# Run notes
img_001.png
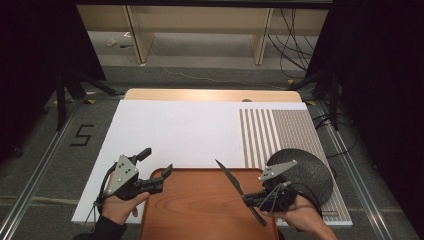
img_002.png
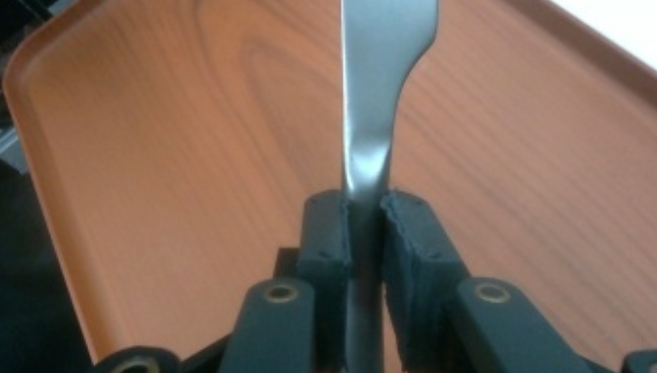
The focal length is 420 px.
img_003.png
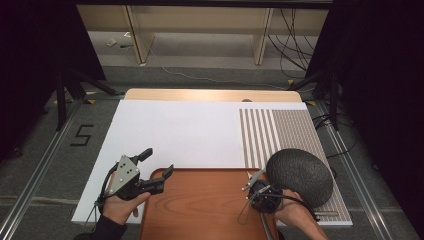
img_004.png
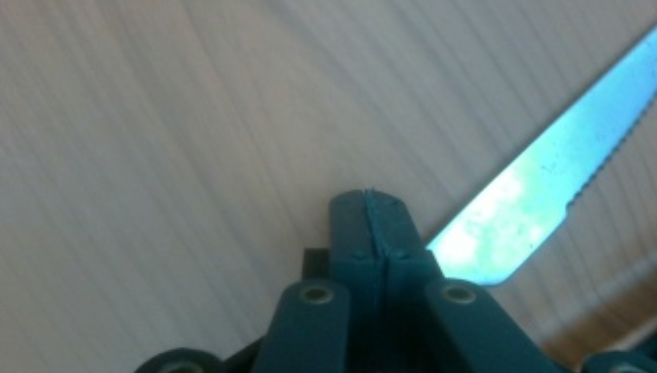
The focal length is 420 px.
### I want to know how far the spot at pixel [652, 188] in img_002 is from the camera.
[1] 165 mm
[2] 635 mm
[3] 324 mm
1

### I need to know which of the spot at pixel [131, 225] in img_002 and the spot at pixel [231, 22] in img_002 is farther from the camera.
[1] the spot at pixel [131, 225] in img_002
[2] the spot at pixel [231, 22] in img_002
2

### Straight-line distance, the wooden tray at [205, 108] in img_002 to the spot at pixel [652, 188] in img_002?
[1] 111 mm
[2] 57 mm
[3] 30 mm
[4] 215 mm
4

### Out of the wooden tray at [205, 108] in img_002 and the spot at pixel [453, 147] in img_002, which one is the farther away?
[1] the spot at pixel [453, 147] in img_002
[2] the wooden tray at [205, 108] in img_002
2

